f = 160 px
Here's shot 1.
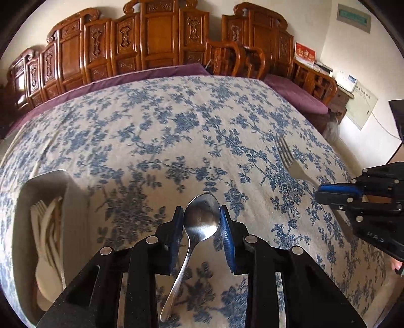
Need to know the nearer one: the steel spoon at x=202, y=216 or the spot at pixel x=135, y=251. The spot at pixel x=135, y=251
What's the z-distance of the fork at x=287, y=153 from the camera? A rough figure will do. About 18cm
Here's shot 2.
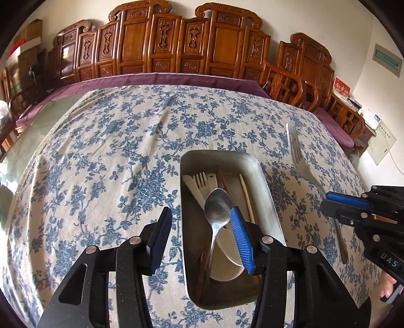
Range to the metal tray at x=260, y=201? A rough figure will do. About 22cm
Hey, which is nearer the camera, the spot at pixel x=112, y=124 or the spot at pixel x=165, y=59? The spot at pixel x=112, y=124
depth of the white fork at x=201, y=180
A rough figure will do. About 24cm
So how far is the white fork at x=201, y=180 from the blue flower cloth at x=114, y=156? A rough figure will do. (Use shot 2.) About 18cm
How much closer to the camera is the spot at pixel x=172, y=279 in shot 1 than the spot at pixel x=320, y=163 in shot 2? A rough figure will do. 22cm
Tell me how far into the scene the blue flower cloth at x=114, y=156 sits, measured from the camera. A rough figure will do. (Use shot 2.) About 27cm
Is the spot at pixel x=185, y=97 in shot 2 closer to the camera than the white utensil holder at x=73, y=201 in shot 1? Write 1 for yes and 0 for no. 0
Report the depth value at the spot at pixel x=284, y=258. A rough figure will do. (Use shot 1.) About 6cm
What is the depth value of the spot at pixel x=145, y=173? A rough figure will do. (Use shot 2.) About 26cm
